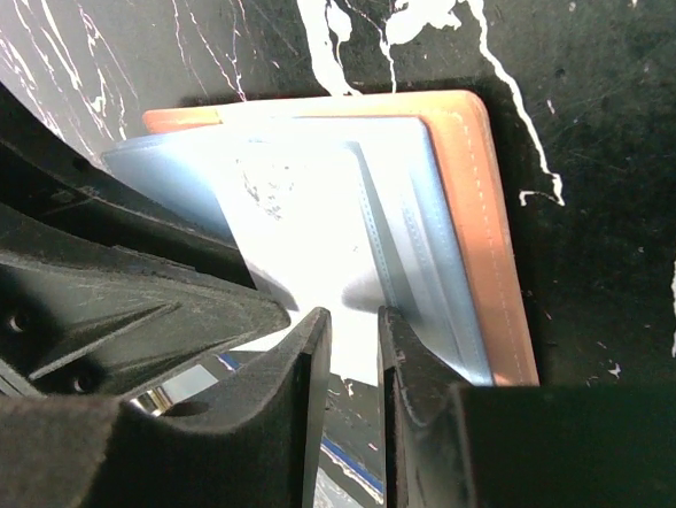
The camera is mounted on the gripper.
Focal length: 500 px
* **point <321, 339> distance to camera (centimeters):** 13.6
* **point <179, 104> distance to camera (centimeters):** 19.9
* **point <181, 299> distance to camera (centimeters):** 16.2
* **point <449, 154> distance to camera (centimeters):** 10.5
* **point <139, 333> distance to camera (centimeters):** 17.0
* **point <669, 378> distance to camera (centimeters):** 10.0
